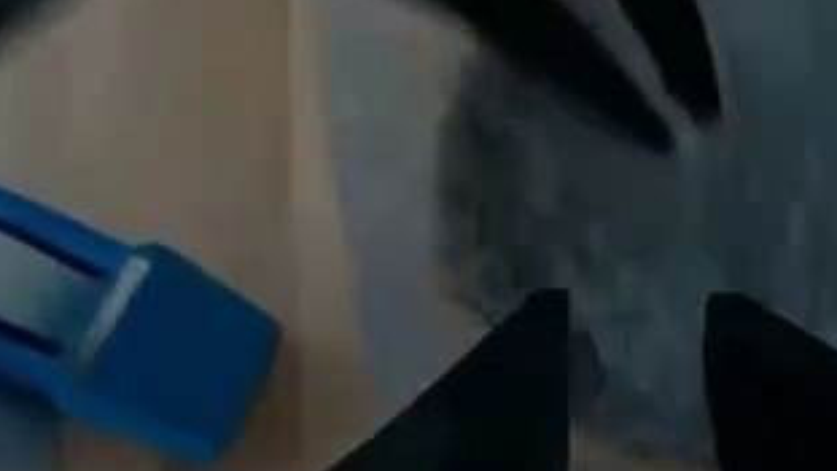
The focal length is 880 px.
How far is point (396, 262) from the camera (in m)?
0.272
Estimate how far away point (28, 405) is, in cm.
25.3
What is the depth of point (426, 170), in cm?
28.6
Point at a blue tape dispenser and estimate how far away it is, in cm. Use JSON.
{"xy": [28, 294], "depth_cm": 23.3}
